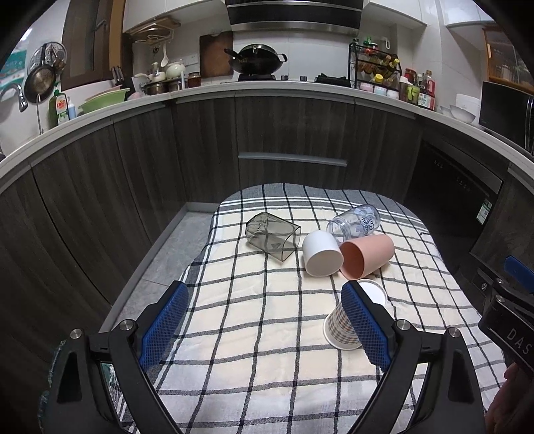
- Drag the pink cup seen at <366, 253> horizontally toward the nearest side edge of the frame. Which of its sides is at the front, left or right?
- Right.
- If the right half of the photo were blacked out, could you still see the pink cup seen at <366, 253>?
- No.
